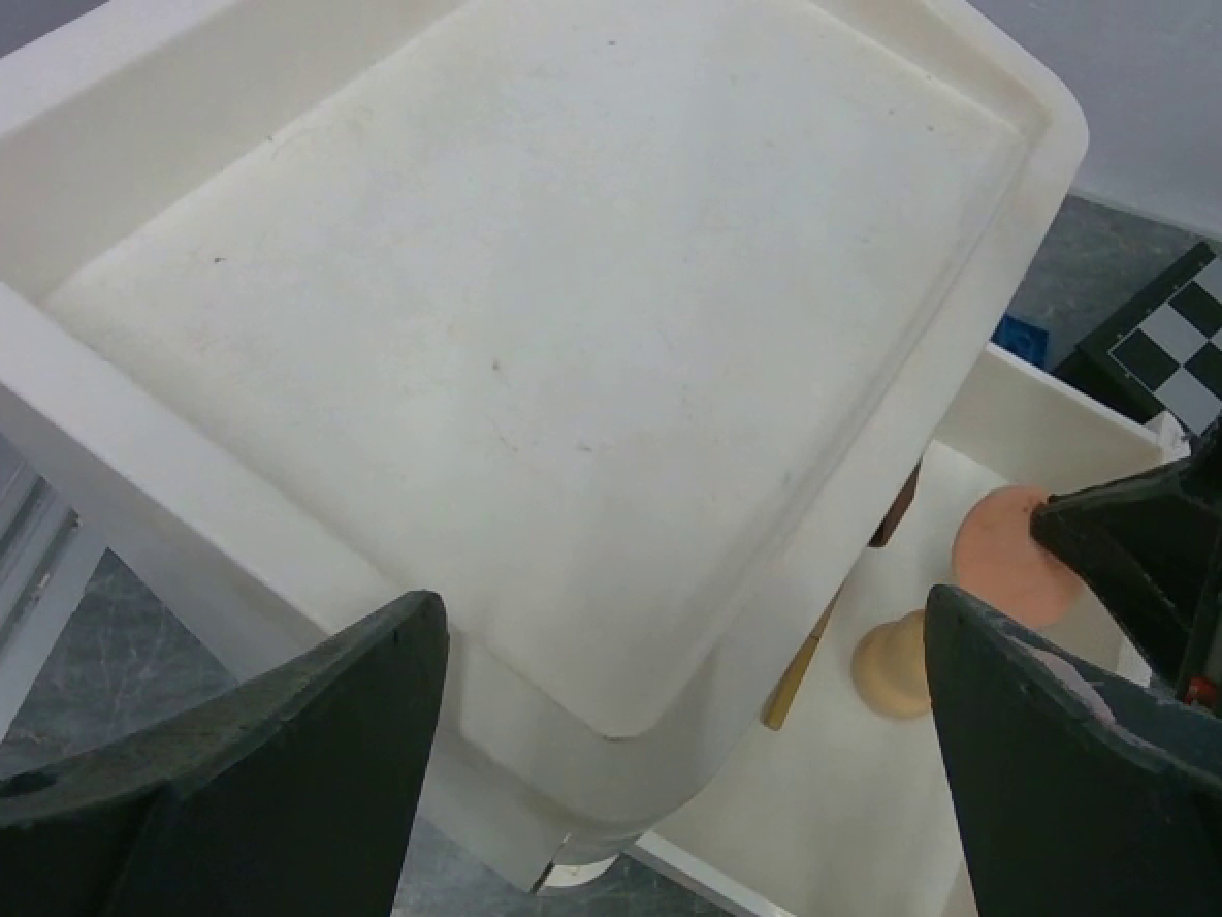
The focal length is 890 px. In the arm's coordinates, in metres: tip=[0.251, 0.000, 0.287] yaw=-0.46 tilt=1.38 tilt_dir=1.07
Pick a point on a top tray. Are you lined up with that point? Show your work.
Top tray: at (527, 312)
Spot straight below the gripper: (646, 679)
Gap right in the image ~ -0.032 m
Gap up in the image ~ 0.089 m
Image right, in the arm's axes = (cos(yaw), sin(yaw)) = (cos(-0.46), sin(-0.46)) = (0.896, -0.444)
Image up, in the arm's axes = (-sin(yaw), cos(yaw)) = (0.444, 0.896)
Move = gap right * image right + gap up * image up = -0.032 * (0.896, -0.444) + 0.089 * (0.444, 0.896) = (0.011, 0.094) m
Goal = tip + move = (0.251, 0.000) + (0.011, 0.094) = (0.262, 0.094) m
Length of the move = sqrt(0.011**2 + 0.094**2) = 0.095 m
Lined up (within 0.02 m)? 0.095 >= 0.02, so no
